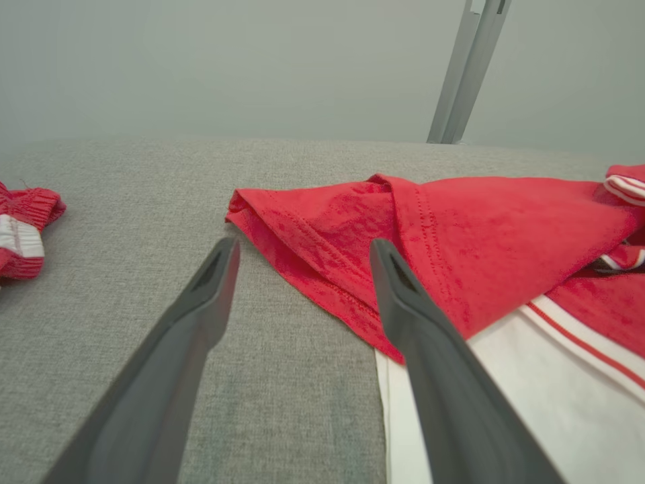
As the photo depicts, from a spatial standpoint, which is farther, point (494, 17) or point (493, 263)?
point (494, 17)

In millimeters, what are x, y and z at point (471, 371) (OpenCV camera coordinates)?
(29, 25, 67)

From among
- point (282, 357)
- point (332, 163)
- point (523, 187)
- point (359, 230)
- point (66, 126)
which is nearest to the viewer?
point (282, 357)

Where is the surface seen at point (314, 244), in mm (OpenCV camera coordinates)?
(-5, 1, 178)

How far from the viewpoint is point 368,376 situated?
0.509ft

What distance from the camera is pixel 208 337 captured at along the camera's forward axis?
0.258ft

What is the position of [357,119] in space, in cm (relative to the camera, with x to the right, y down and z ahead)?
(6.7, -23.8, 63.9)

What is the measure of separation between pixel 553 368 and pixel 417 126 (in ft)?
1.893

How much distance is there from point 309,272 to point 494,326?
0.101 metres

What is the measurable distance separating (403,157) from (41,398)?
32.6 cm

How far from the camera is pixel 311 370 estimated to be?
15.4 cm

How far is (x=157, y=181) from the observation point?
10.26 inches

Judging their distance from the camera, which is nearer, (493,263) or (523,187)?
(493,263)

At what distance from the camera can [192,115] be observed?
0.604m

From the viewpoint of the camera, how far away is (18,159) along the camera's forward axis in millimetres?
294

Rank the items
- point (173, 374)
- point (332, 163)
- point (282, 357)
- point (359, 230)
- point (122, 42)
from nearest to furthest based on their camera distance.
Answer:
point (173, 374)
point (282, 357)
point (359, 230)
point (332, 163)
point (122, 42)

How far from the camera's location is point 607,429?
148mm

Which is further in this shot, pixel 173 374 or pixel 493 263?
pixel 493 263

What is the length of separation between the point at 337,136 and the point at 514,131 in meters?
0.357

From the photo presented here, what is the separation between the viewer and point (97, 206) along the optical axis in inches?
9.03

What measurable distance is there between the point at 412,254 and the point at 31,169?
1.131 ft

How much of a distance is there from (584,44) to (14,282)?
833 mm

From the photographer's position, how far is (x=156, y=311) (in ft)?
0.548
